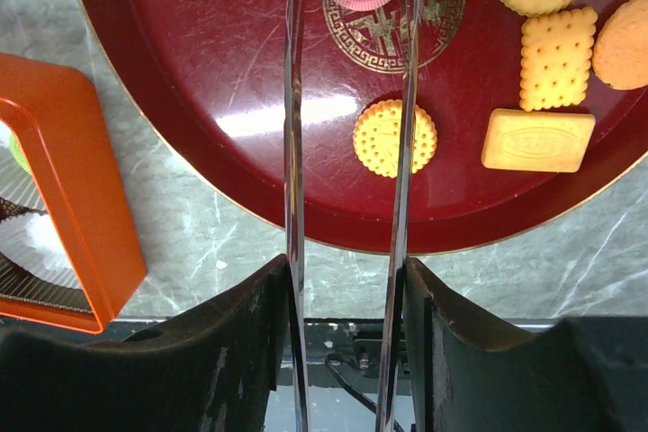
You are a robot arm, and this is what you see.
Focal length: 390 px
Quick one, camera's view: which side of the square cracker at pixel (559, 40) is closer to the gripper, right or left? left
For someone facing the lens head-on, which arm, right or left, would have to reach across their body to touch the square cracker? right
